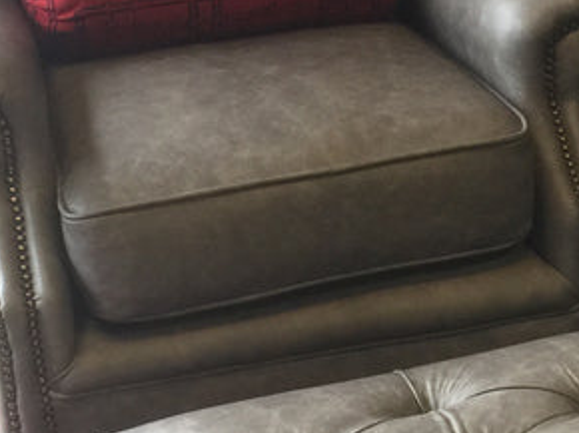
<question>Give me the range from the camera to the chair seat cushion @ [280, 170].
a) 2.46 m
b) 1.19 m</question>
<answer>a</answer>
<question>So is point [260, 162] further from the camera than 4 m, would you say?
a) Yes
b) No</question>
<answer>b</answer>
<question>Could you check if point [24, 176] is closer to the camera than 5 m?
a) Yes
b) No</question>
<answer>a</answer>
<question>Roughly how far is point [444, 118] from the chair seat cushion @ [280, 170] in the actual scene?
a) 0.19 m
b) 0.35 m</question>
<answer>a</answer>
<question>Distance of point [386, 114] from camera < 1 m?
a) Yes
b) No</question>
<answer>b</answer>
<question>Camera-to-point [444, 118] range?
a) 2.52 m
b) 1.43 m</question>
<answer>a</answer>
<question>How far would I have to move to get from point [386, 114] to point [260, 162] in a straight line?
a) 0.15 m
b) 0.08 m</question>
<answer>a</answer>
